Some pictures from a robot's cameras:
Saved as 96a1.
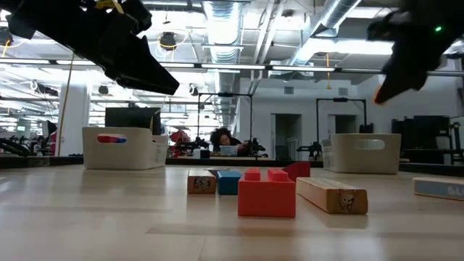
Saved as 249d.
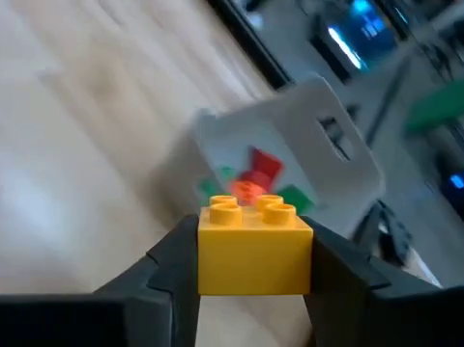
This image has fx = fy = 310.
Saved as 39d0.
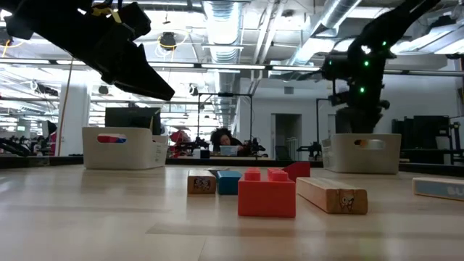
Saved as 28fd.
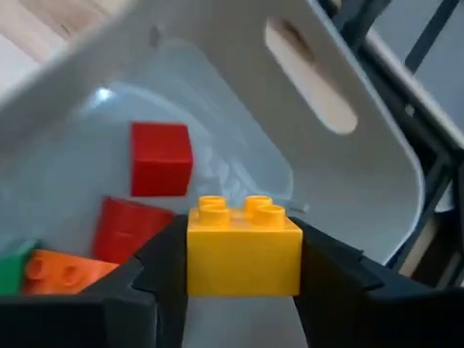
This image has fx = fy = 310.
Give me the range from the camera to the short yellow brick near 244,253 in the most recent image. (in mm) 88 mm
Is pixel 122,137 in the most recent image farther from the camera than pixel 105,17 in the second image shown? no
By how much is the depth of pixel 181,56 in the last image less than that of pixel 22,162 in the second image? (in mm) 27 mm
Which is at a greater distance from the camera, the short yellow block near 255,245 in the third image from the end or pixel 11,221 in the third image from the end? pixel 11,221 in the third image from the end
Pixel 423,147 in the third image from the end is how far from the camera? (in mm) 3024 mm
